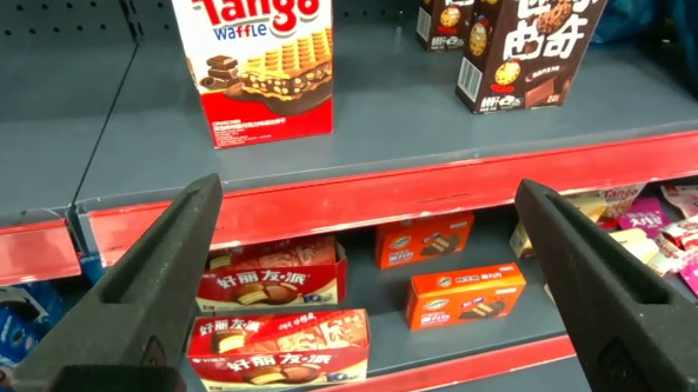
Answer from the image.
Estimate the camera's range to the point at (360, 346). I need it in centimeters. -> approximately 49 centimeters
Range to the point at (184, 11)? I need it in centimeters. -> approximately 25 centimeters
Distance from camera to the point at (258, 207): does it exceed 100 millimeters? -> yes
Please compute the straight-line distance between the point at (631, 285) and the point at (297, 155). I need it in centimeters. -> approximately 24 centimeters
